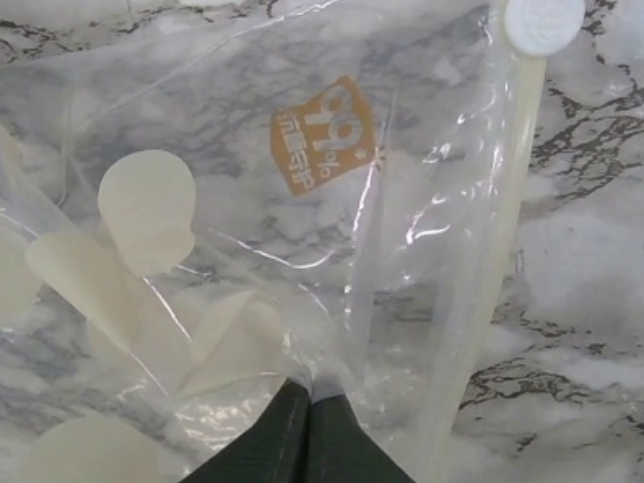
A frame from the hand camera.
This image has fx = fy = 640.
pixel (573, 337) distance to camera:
18 centimeters
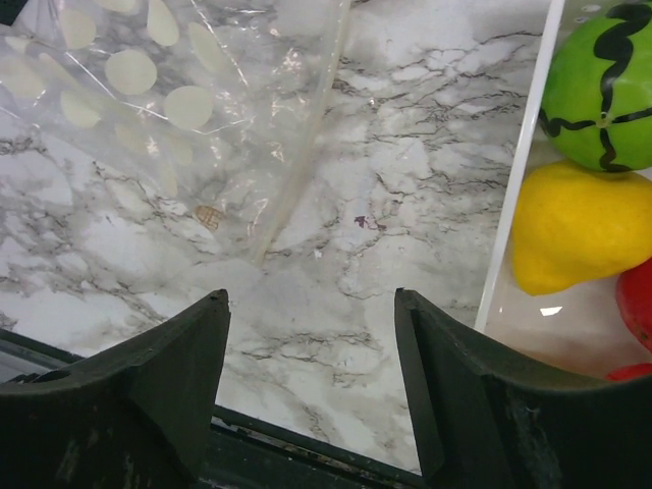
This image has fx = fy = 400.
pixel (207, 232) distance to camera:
36 centimeters
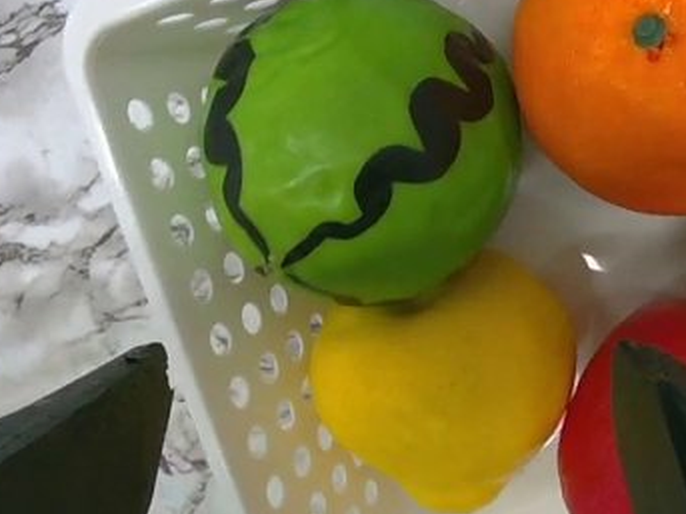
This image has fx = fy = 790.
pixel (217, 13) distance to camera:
19 centimeters
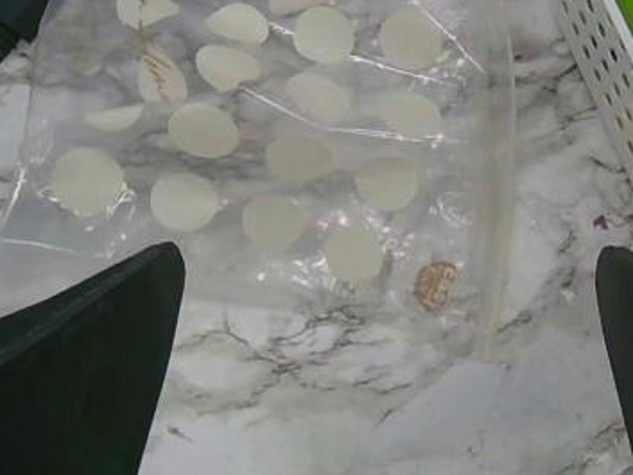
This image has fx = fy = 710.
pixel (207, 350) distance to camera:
39 centimeters
